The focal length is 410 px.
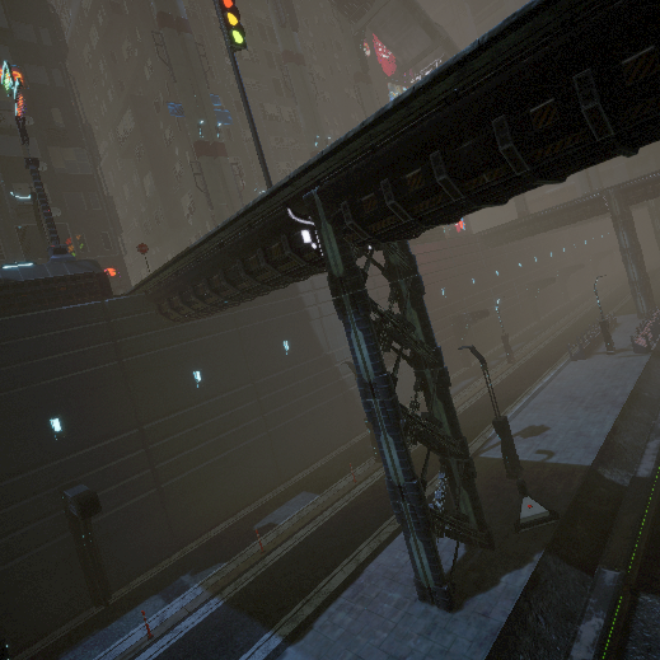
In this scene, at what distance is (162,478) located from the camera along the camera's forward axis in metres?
19.6

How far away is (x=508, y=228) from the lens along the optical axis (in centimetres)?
4045

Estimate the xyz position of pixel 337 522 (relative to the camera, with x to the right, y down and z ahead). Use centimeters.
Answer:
(38, 808, 1772)

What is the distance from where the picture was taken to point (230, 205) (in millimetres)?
29098

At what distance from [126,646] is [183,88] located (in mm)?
30160

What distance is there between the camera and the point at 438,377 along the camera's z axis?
492 inches

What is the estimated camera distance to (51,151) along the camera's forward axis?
28.7 m

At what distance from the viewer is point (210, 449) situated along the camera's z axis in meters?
21.2

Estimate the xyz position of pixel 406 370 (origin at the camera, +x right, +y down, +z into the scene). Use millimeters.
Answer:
(6045, 3136, 31715)

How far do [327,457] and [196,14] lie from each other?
40818mm

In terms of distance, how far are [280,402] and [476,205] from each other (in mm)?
18238

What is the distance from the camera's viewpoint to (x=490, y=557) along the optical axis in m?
12.7

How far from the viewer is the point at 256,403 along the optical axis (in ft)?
75.9

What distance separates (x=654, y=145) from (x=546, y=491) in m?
55.9

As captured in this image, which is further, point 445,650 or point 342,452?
point 342,452

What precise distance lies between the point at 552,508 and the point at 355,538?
23.8 feet

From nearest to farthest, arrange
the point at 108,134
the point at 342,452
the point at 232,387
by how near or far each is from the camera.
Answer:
the point at 232,387 < the point at 342,452 < the point at 108,134

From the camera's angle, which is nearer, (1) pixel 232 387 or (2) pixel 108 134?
(1) pixel 232 387

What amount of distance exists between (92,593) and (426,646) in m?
13.7

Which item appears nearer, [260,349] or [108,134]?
[260,349]

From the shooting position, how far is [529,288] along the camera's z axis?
47.9 m

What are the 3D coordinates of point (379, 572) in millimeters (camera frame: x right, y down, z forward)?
(1676, 7946, 13750)

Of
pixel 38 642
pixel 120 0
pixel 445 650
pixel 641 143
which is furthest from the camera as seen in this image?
pixel 120 0
